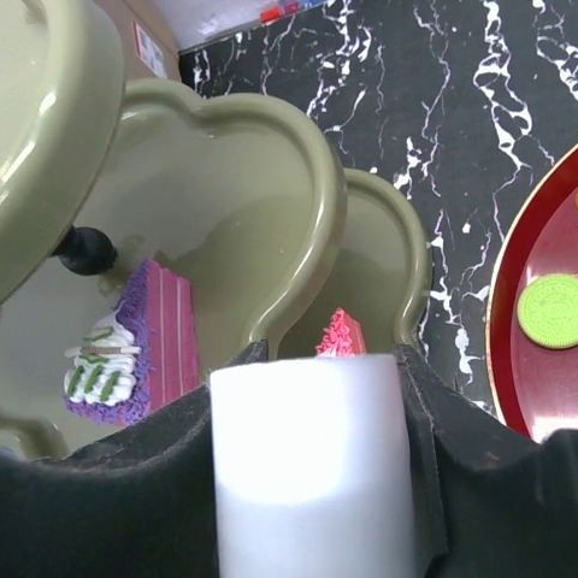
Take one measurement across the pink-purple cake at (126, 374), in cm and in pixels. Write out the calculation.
Real size ≈ 6.5 cm
Opposite edges: (90, 418), (191, 298)
Apparent size = sqrt((191 - 90)^2 + (418 - 298)^2) = 157 px
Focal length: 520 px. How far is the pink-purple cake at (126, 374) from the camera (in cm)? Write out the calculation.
Depth = focal length * real size / apparent size = 520 * 6.5 / 157 = 21.5 cm
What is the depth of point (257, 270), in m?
0.237
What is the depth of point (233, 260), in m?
0.246
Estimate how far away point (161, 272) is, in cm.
23.4
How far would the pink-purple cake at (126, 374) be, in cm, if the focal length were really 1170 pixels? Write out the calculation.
Depth = focal length * real size / apparent size = 1170 * 6.5 / 157 = 48.4 cm
